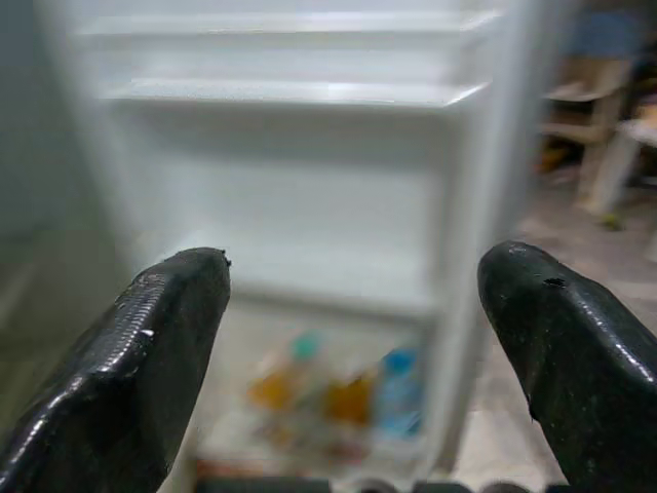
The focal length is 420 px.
Operator: Say the depth of the spot at <623, 331>. Use mm. Reply in plain English.
Robot: About 63 mm from the camera.
Operator: What's the distance from my viewpoint to the spot at <497, 299>, in mm? Reply in plain English.
Robot: Approximately 91 mm.
Operator: what is distance of the spot at <586, 293> to the camera
Use mm. Reply in plain English.
Robot: The spot at <586, 293> sits about 71 mm away.
Operator: what is distance between the spot at <586, 293> and the spot at <590, 327>
Use mm. Reply in plain English.
Robot: ~7 mm
